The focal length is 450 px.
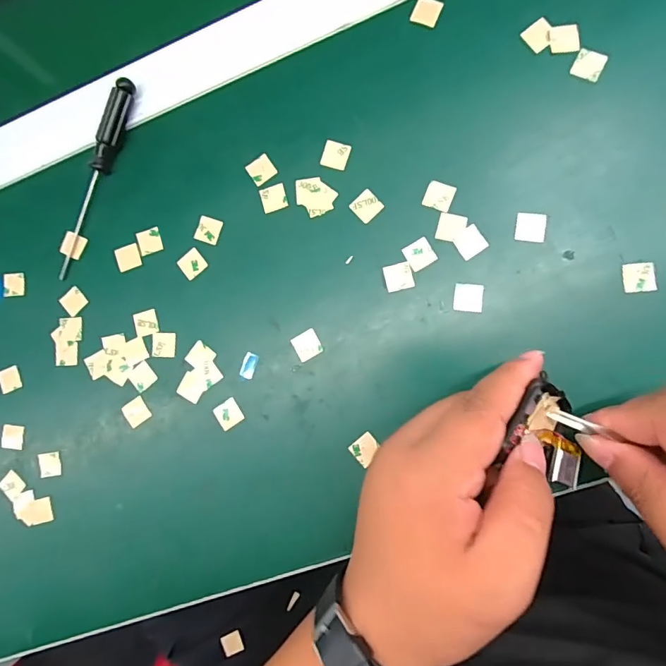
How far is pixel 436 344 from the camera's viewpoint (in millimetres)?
257

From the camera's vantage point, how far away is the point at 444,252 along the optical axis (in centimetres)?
25.7

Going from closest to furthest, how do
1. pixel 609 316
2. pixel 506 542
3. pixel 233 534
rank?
pixel 506 542 < pixel 609 316 < pixel 233 534

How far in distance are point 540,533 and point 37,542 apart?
0.301 metres

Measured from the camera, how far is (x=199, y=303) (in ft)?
0.917

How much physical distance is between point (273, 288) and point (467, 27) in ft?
0.626

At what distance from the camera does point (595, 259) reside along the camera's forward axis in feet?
0.802

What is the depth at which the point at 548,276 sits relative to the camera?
248mm

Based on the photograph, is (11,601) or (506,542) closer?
(506,542)

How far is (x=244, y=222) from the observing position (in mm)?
277

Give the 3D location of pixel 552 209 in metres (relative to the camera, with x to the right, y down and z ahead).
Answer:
(0.122, -0.069, 0.249)

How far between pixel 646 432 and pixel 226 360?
0.712 ft

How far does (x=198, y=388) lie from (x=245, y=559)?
0.105 meters

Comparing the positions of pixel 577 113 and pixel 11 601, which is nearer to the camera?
pixel 577 113

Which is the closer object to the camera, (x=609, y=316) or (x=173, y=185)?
(x=609, y=316)

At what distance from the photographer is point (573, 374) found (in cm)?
24.1

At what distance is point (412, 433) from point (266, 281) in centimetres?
13.1

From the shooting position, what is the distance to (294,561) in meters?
0.258

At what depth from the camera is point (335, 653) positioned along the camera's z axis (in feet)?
0.641

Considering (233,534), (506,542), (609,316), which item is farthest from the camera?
(233,534)

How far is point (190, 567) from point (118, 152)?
268mm

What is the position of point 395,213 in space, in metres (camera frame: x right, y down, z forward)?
(0.037, -0.071, 0.263)

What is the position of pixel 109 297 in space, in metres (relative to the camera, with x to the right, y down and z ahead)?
(-0.145, -0.023, 0.289)
